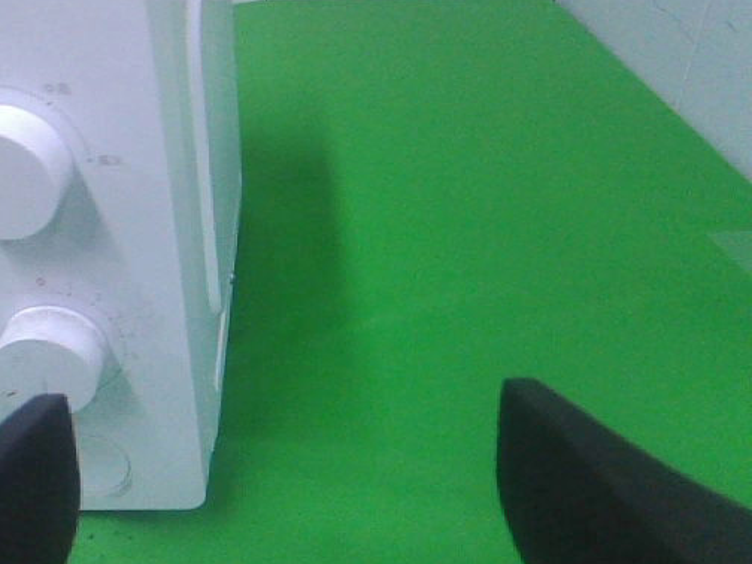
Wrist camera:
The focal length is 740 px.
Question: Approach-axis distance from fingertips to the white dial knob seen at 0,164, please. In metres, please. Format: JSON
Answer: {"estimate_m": 0.104}

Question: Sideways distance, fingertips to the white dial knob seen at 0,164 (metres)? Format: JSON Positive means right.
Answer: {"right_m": -0.075}

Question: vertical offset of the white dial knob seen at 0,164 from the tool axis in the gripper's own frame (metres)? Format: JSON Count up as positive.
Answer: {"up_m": 0.018}

